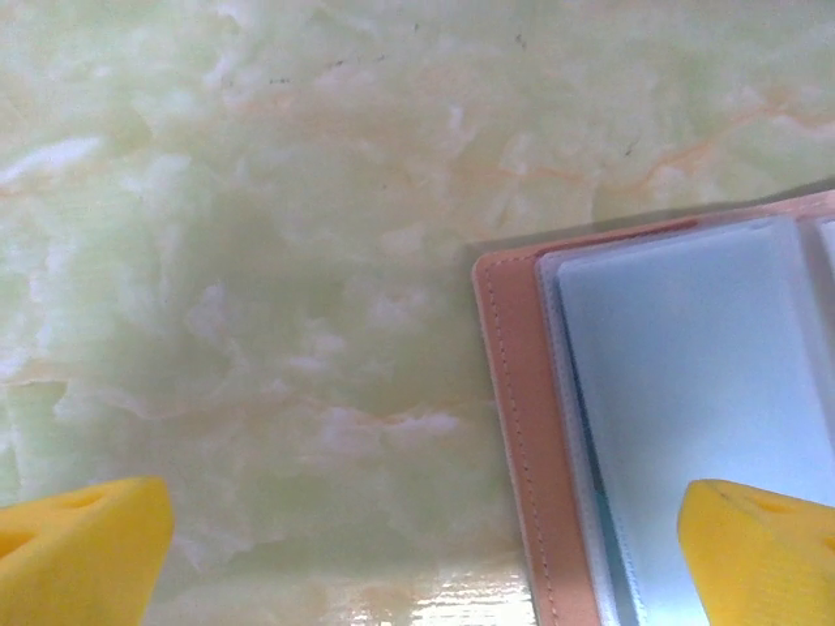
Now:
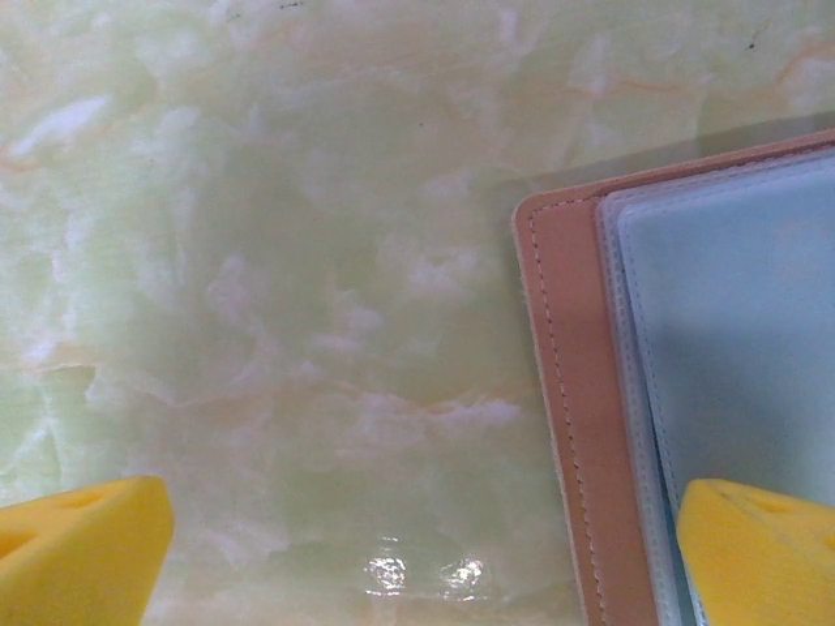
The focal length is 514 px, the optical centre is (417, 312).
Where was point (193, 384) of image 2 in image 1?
[168, 398]
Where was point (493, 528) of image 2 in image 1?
[435, 521]
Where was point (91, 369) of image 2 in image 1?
[63, 385]
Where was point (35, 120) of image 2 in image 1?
[24, 152]
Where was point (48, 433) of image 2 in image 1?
[10, 446]
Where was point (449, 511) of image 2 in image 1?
[398, 508]
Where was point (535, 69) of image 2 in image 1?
[475, 153]
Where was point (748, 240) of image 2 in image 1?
[627, 291]
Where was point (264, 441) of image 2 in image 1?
[233, 450]
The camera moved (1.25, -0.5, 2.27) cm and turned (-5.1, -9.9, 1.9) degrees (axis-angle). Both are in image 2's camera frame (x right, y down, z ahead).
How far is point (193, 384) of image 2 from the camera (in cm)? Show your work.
Match in image 1: (168, 398)
Lens distortion: small
With the camera's turn undone = (168, 398) rotated by (5.1, 9.9, -1.9) degrees = (274, 354)
Disparity in x = 274 − 193 = 81 px
Pixels from centre = 274 − 417 = -143 px
Depth = (focal length × move right − pixels from centre × move ahead) ÷ disparity = (514 × 1.25 − (-143) × 2.27) ÷ 81 = (642.5 − (-324.61)) ÷ 81 = 967.11 ÷ 81 = 11.9 cm
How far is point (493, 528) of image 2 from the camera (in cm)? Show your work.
Match in image 1: (435, 521)
Lens distortion: small
With the camera's turn undone = (435, 521) rotated by (5.1, 9.9, -1.9) degrees = (530, 471)
Disparity in y = 471 − 528 = -57 px
Pixels from centre = 471 − 312 = 159 px
Depth = (focal length × move down − pixels from centre × move ahead) ÷ disparity = (514 × (-0.5) − 159 × 2.27) ÷ (-57) = (-257 − 360.93) ÷ (-57) = -617.93 ÷ (-57) = 10.8 cm
